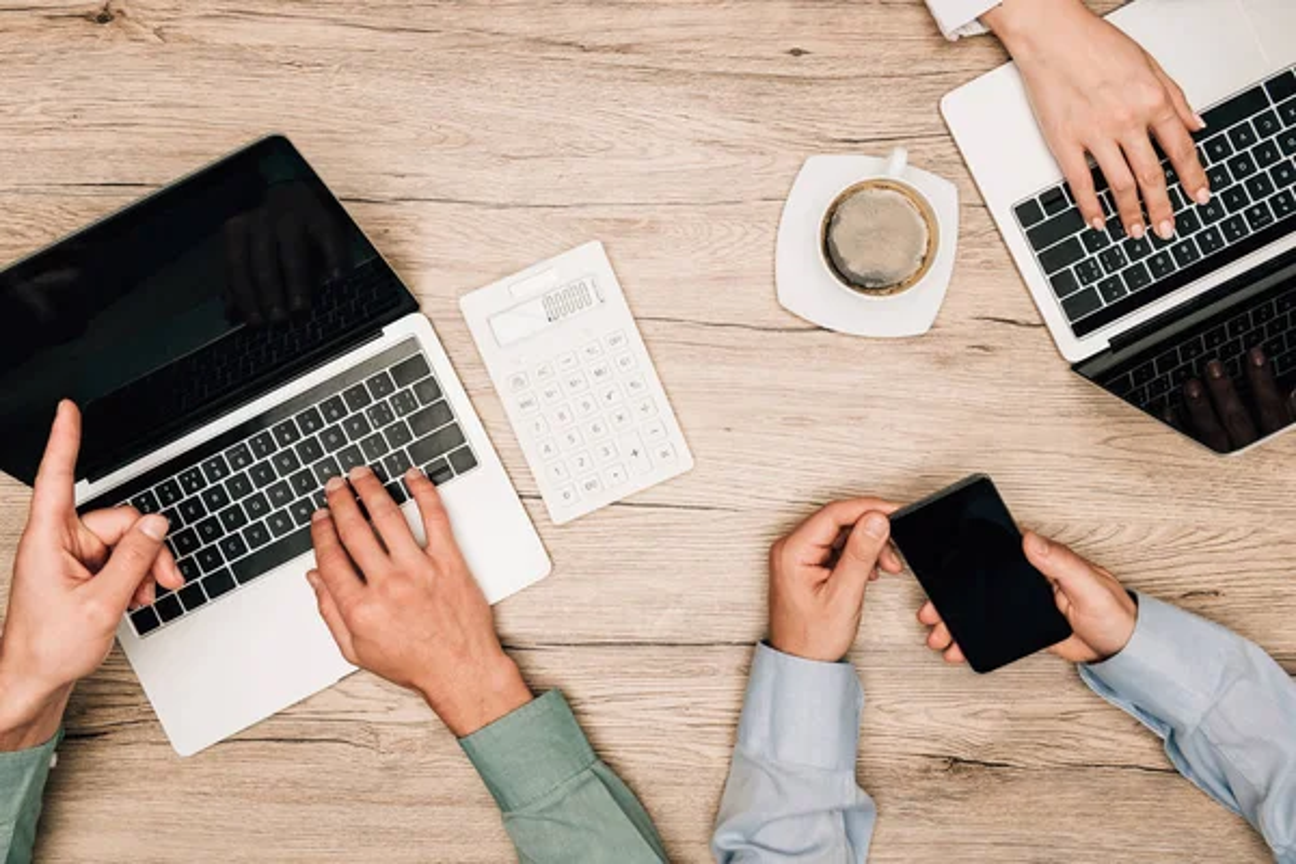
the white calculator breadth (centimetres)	11
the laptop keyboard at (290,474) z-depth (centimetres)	96
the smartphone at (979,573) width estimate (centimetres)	7
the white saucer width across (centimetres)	15
